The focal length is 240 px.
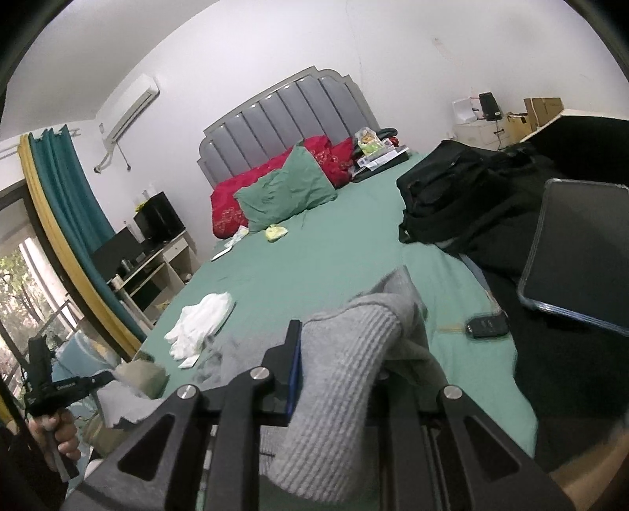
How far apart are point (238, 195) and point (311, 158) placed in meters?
0.592

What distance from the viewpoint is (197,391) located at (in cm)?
6.3

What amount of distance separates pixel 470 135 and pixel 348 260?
1722 mm

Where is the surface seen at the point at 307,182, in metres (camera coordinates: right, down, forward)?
(-0.049, -0.402, 1.173)

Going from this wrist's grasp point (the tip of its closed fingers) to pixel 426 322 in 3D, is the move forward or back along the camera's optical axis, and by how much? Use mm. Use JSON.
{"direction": "forward", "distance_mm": 183}

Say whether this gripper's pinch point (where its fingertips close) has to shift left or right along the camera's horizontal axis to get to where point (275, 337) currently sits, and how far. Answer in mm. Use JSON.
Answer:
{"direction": "left", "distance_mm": 81}

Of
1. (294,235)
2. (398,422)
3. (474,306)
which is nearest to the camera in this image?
(398,422)

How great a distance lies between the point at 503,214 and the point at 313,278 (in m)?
0.443

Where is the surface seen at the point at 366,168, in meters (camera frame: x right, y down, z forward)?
(0.268, -0.507, 1.218)

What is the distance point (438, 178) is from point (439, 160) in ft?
0.315

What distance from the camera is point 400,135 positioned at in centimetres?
169.6

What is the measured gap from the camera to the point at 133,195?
195.7cm

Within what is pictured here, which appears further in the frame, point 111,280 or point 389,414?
point 111,280

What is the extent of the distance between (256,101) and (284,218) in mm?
1125

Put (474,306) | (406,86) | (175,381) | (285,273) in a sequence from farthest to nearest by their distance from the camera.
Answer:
1. (406,86)
2. (285,273)
3. (175,381)
4. (474,306)

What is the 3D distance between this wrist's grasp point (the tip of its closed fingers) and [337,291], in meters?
0.374

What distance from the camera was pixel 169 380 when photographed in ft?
1.653

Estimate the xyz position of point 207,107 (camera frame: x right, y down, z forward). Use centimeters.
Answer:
(-93.7, -133.2, 159.4)

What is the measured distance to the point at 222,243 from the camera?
1.619 meters

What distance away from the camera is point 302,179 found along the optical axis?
3.872 ft

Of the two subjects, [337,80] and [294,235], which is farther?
[337,80]

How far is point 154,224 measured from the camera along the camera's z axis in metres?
1.834

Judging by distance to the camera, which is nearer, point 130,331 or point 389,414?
point 389,414

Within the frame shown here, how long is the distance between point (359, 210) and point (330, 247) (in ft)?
0.753

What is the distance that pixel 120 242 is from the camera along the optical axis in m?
1.635

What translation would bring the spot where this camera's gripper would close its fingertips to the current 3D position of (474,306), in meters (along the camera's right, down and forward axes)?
(0.219, 0.024, 0.153)

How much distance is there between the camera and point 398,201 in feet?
2.439
